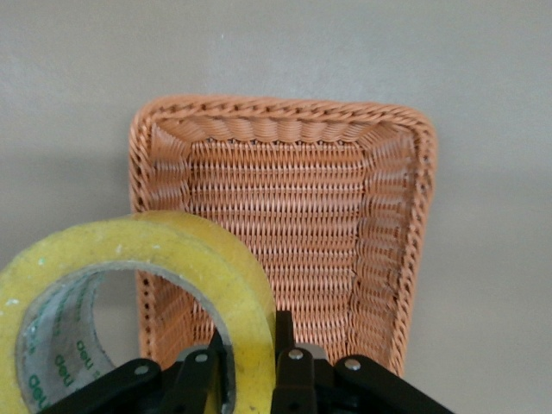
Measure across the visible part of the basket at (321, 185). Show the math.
True size ≈ 24.4 cm
Opposite edges: (131, 196), (422, 244)
Size in pixels = √((422 - 131)² + (244 - 196)²) = 295 px
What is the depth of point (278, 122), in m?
0.278
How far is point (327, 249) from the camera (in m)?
0.343
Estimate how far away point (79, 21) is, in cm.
27.8
